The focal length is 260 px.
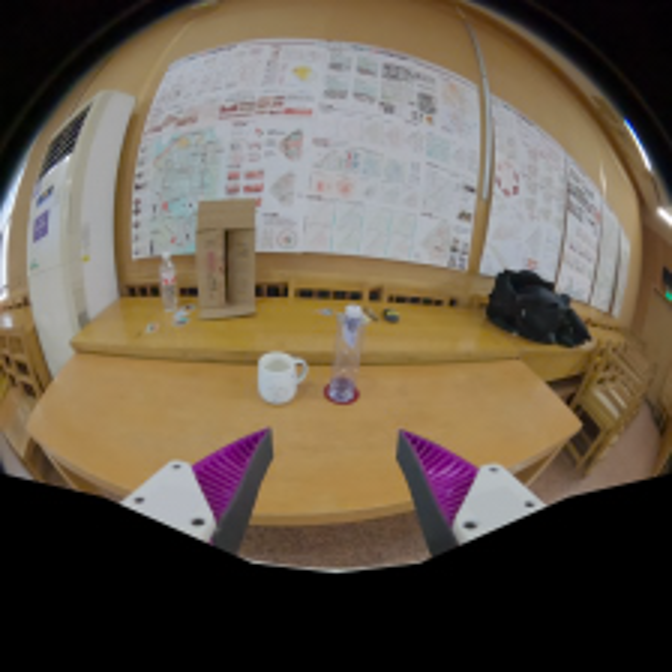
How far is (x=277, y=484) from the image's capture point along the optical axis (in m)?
0.404

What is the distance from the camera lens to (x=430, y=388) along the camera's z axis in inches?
27.91

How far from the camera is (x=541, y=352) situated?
93.1cm

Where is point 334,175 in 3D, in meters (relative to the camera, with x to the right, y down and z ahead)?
(-0.008, -0.658, 0.940)

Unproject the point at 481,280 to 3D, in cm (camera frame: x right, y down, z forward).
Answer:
(79.6, -30.0, 126.4)

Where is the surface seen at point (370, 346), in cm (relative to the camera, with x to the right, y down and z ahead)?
(10.3, 3.5, 79.4)

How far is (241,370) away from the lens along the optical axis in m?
0.689

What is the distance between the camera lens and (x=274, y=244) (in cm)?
103.3

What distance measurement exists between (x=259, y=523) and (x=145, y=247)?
119.6cm

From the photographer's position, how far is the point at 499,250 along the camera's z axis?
1186 mm

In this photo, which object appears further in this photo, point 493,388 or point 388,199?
point 388,199

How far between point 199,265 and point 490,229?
136.9cm

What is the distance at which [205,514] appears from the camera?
0.213 ft

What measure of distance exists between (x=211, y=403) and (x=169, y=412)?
110 millimetres

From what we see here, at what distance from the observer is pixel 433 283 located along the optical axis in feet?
4.047

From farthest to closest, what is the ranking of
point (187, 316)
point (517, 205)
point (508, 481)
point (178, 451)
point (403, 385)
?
point (517, 205) → point (187, 316) → point (403, 385) → point (178, 451) → point (508, 481)

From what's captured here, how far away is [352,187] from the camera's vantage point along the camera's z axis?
0.975m

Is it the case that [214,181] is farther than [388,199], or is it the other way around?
[388,199]

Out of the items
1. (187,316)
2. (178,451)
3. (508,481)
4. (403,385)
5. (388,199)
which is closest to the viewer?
(508,481)

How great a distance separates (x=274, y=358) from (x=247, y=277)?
1.521 ft

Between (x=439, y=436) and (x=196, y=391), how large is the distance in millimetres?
599

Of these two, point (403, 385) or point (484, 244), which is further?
point (484, 244)

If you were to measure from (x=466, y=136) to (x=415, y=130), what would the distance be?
11.82 inches
